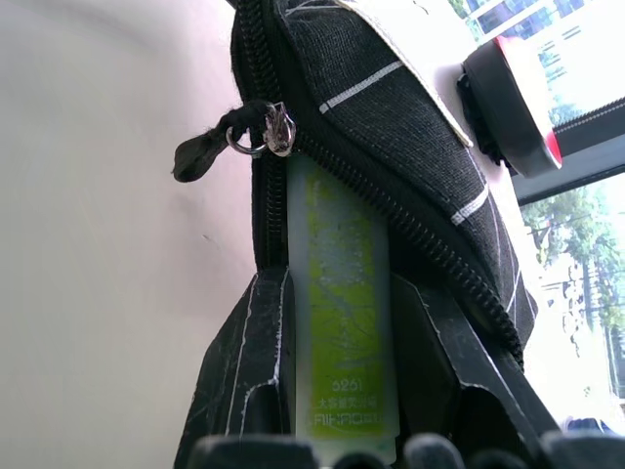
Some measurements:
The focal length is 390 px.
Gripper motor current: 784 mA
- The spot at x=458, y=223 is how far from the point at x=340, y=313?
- ~1.2 in.
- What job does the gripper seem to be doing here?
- Moving an item into or out of a pouch
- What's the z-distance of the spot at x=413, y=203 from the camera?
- ~3.1 in.
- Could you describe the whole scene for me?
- A black fabric pouch with white lines lies unzipped on a pale surface, and a dark gripper has a flat, translucent green item between its jaws at the opening. A round black and red object sits near the upper right. Behind it, bright windows look out on greenery.
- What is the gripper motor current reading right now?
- 784 mA
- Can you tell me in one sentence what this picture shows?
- A dark gripper holds a translucent green item with printed lettering at the opening of a black zippered pouch with white lines.
